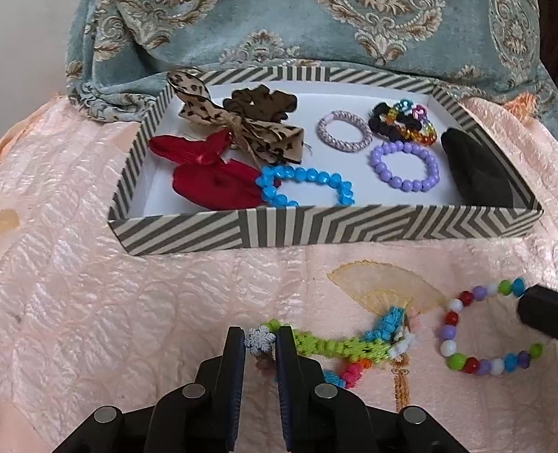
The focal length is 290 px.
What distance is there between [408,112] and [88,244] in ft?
1.108

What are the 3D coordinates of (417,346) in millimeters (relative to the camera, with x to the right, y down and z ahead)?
(77, 63, 135)

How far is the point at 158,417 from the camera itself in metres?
0.056

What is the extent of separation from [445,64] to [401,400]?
465 millimetres

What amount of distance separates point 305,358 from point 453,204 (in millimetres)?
191

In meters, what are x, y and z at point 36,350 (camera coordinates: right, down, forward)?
(-0.143, 0.069, 0.113)

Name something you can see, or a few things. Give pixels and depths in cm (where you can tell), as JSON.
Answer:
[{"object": "black pouch", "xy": [479, 169], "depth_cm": 19.9}, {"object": "red bow", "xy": [210, 177], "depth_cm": 17.5}, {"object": "zigzag-striped tray", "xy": [326, 227], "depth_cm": 16.4}, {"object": "colourful snowflake-charm bracelet", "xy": [335, 347]}, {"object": "patterned teal cloth", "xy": [308, 3]}]

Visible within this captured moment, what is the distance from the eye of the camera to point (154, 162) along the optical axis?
8.87 inches

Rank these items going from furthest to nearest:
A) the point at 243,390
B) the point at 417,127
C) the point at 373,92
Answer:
the point at 373,92 → the point at 417,127 → the point at 243,390

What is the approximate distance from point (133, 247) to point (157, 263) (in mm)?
19

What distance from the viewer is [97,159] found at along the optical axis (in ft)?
0.736

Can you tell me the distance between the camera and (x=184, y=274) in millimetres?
161

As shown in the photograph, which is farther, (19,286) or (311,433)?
(19,286)

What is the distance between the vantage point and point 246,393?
118mm

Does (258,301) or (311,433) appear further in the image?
(258,301)

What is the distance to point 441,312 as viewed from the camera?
0.148 m

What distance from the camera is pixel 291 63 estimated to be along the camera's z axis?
1.102 feet

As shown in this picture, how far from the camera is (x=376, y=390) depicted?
11.8 cm
